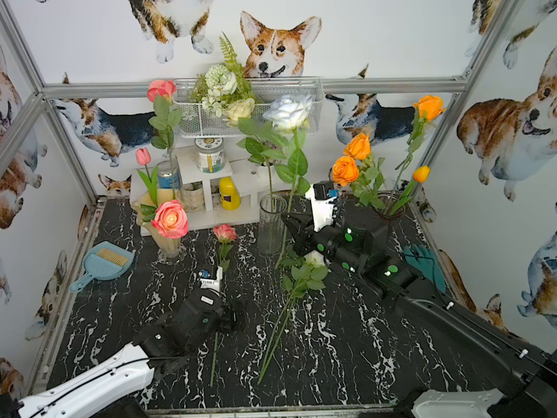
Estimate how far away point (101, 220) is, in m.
1.184
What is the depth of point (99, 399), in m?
0.480
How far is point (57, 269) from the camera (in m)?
1.033
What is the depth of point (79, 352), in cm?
88.2
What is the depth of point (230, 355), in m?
0.873
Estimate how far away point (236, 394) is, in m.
0.814
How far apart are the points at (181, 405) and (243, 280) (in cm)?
36.7
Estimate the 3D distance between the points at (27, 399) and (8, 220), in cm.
51.6
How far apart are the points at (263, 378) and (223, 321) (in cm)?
23.2
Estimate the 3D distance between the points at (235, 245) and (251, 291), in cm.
17.3
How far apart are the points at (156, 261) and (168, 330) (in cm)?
47.4
